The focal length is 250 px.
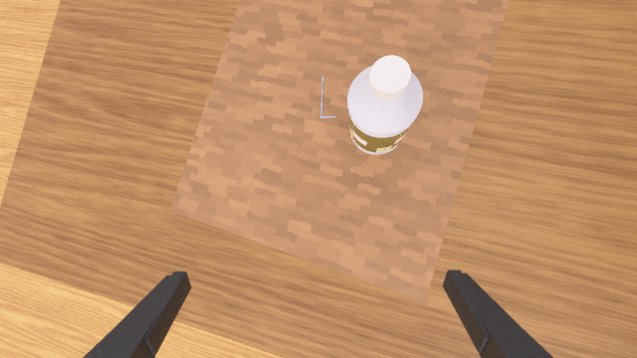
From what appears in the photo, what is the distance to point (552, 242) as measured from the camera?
0.944ft

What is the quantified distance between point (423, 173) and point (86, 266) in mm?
505

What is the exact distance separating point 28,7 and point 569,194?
93.72 inches

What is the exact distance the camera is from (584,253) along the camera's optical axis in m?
0.282

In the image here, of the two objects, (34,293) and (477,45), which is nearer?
(477,45)

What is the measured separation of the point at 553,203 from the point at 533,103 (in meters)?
0.120

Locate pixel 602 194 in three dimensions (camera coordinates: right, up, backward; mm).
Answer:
(321, -17, -285)

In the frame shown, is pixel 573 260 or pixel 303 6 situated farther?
pixel 303 6

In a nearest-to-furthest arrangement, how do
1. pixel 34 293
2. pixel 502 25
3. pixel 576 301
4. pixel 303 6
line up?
pixel 576 301 < pixel 502 25 < pixel 303 6 < pixel 34 293

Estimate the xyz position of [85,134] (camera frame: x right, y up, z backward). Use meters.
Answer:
(-0.374, 0.071, -0.404)

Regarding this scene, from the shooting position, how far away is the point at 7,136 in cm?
132.0

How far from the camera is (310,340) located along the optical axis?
1.047ft

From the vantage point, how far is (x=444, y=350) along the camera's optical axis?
294mm

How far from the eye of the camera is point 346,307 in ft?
1.036

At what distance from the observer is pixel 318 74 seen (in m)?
0.352

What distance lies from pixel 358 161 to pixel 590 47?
1.001ft

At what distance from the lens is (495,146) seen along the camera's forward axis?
0.307 m
